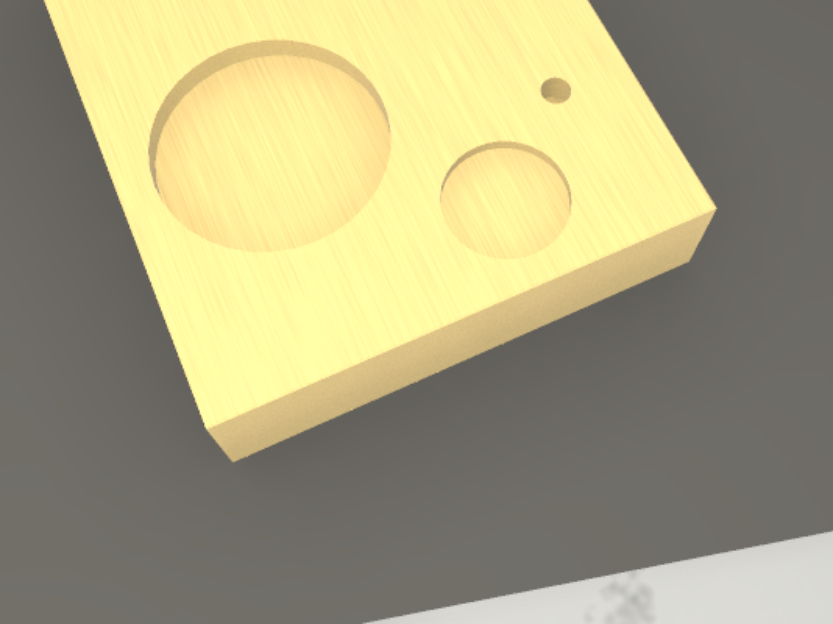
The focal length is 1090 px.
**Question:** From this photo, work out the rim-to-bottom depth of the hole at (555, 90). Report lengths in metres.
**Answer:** 0.008 m.

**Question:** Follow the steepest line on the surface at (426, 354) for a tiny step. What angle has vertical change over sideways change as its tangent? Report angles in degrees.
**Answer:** 90°.

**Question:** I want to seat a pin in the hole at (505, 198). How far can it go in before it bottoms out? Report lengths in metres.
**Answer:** 0.003 m.

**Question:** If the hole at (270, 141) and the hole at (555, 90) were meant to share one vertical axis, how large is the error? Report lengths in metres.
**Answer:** 0.065 m.

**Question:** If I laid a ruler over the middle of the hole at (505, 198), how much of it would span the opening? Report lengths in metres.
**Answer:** 0.028 m.

